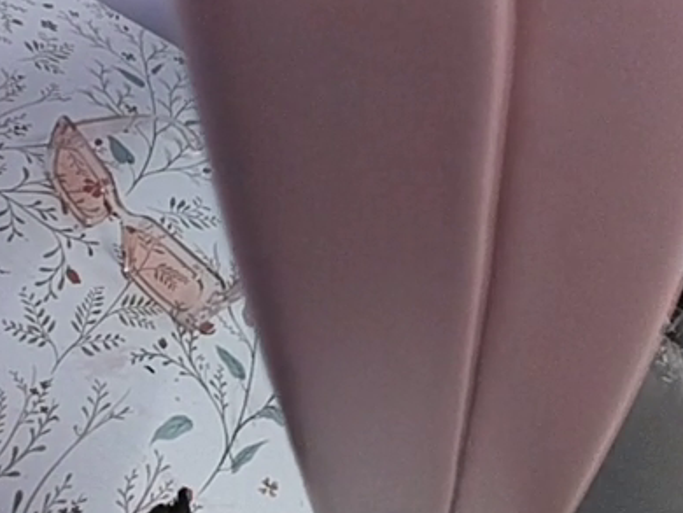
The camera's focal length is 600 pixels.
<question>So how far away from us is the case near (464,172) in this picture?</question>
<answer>4.6 centimetres</answer>
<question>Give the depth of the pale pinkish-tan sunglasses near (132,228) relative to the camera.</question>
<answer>35.2 centimetres</answer>
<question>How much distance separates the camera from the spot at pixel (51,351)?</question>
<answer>26.0 centimetres</answer>
